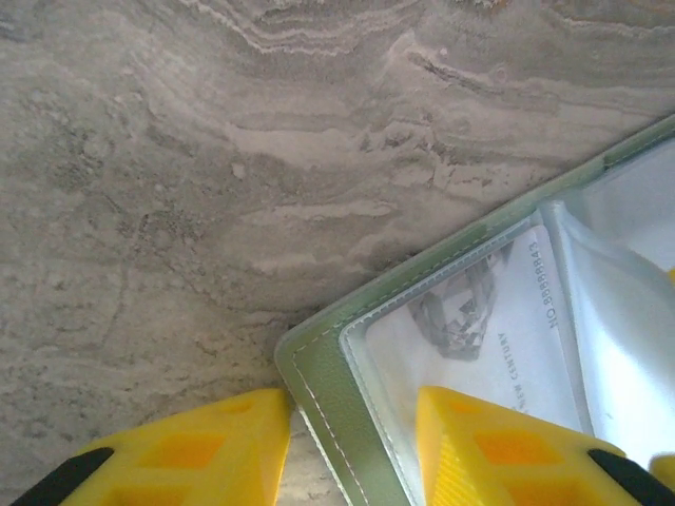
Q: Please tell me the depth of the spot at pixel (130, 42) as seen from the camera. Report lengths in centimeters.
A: approximately 7.0 cm
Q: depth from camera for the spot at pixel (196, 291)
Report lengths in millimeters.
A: approximately 81 mm
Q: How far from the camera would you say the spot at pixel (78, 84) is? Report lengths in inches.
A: approximately 2.7 in
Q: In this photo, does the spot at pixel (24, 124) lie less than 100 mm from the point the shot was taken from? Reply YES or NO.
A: YES
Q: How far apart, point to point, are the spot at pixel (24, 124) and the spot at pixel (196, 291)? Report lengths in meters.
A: approximately 0.039 m
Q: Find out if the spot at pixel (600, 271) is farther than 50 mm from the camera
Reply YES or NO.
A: YES
